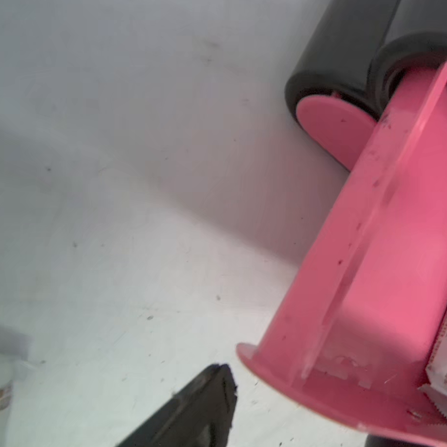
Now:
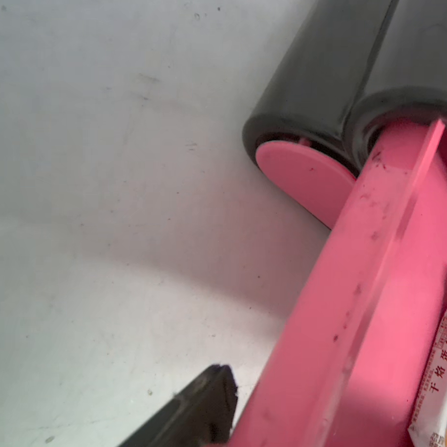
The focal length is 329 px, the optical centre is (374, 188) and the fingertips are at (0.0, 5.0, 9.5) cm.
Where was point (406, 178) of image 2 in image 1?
[415, 117]
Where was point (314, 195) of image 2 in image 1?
[344, 144]
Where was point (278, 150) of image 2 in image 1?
[314, 104]
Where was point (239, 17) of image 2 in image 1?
out of view
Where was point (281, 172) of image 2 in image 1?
[316, 125]
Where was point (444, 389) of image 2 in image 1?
out of view
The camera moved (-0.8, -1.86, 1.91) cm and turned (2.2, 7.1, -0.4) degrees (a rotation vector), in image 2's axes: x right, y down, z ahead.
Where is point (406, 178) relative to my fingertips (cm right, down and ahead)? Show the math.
Same point in image 1: (415, 117)
Lens distortion: small, but non-square pixels can throw off triangulation
Depth ≈ 10.0 cm
Right of the camera = (x - centre x) · depth / focal length = (406 - 374) · 10.0 / 329 = 1.0 cm
Down from the camera = (y - centre y) · depth / focal length = (178 - 188) · 10.0 / 329 = -0.3 cm
From the fingertips = (right, down, depth) - fingertips = (1.0, -0.3, 10.0) - (0.0, 5.0, 9.5) = (1.0, -5.3, 0.5) cm
Would the fingertips close on that exact spot? no
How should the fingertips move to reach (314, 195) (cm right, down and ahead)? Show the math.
Same point in image 1: (344, 144)
Lens distortion: small, but non-square pixels can throw off triangulation
Depth ≈ 16.1 cm
Right of the camera = (x - centre x) · depth / focal length = (314 - 374) · 16.1 / 329 = -2.9 cm
Down from the camera = (y - centre y) · depth / focal length = (195 - 188) · 16.1 / 329 = 0.3 cm
From the fingertips = (right, down, depth) - fingertips = (-2.9, 0.3, 16.1) - (0.0, 5.0, 9.5) = (-2.9, -4.7, 6.6) cm
Would the fingertips close on that exact spot? no
